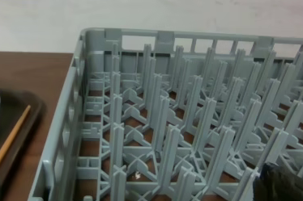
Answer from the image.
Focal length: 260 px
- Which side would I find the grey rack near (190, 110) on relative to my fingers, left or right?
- right
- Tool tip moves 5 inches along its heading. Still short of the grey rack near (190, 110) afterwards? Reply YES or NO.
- YES
